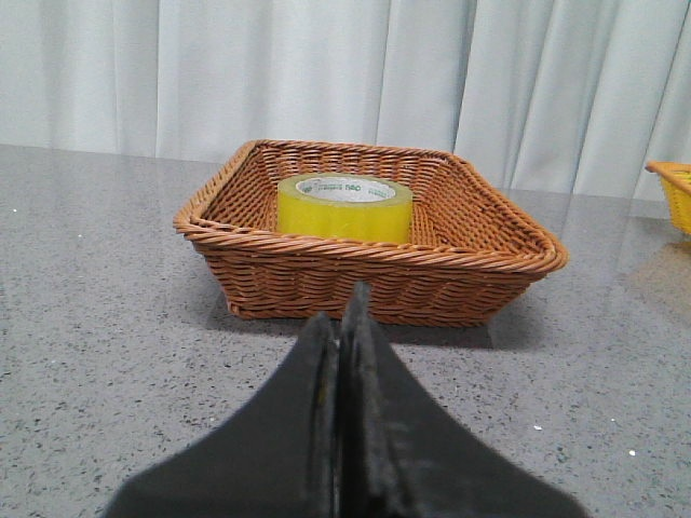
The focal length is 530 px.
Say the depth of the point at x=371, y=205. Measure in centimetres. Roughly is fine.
The depth is 39 centimetres.
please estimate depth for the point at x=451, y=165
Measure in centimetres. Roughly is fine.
Looks like 58 centimetres.
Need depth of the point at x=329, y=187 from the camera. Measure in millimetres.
About 469 millimetres.
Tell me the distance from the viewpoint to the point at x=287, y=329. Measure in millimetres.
That's 338 millimetres.
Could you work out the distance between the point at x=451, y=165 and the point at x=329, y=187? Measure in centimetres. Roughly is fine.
roughly 18 centimetres
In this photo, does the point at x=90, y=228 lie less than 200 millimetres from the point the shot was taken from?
no
